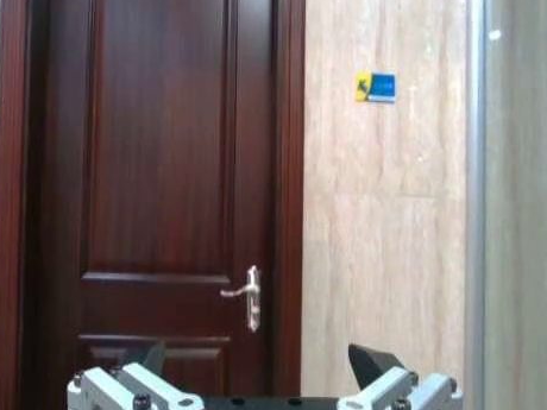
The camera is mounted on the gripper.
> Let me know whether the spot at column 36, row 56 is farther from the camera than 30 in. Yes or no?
Yes.
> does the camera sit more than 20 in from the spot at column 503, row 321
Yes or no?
Yes.
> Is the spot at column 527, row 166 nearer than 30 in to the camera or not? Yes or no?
No.
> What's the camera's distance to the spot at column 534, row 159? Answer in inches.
44.8 in.
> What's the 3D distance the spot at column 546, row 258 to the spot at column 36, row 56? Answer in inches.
57.0 in.
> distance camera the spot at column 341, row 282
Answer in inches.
41.8 in.
